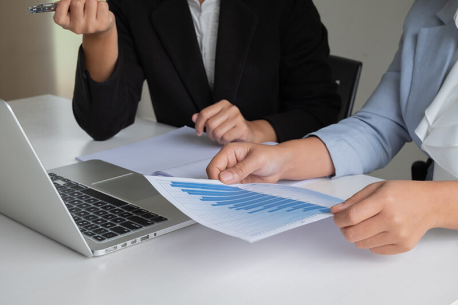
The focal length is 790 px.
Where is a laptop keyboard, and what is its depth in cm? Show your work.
Pixel: (101, 210)
Edge pixels: (50, 177), (164, 221)
Span in the image = √((164 − 50)² + (221 − 177)²) = 122 px
True span ≈ 19.7 cm
Distance from the camera = focal length × true span ÷ span in the image = 790 × 19.7 ÷ 122 = 127.6 cm
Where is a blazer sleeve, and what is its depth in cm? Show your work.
Pixel: (370, 129)
Edge pixels: (338, 176), (413, 50)
Span in the image = √((413 − 338)² + (176 − 50)²) = 147 px
True span ≈ 28.6 cm
Distance from the camera = focal length × true span ÷ span in the image = 790 × 28.6 ÷ 147 = 153.7 cm
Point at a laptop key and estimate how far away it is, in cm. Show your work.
Pixel: (104, 197)
Edge pixels: (82, 190), (126, 205)
Span in the image = √((126 − 82)² + (205 − 190)²) = 46 px
True span ≈ 7.8 cm
Distance from the camera = focal length × true span ÷ span in the image = 790 × 7.8 ÷ 46 = 134.0 cm
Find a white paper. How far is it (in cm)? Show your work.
Pixel: (245, 205)
Edge pixels: (150, 182), (331, 215)
Span in the image = √((331 − 150)² + (215 − 182)²) = 184 px
True span ≈ 27.5 cm
Distance from the camera = focal length × true span ÷ span in the image = 790 × 27.5 ÷ 184 = 118.1 cm
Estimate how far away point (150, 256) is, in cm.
117.1
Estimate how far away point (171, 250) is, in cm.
118.8
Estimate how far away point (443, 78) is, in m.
1.446
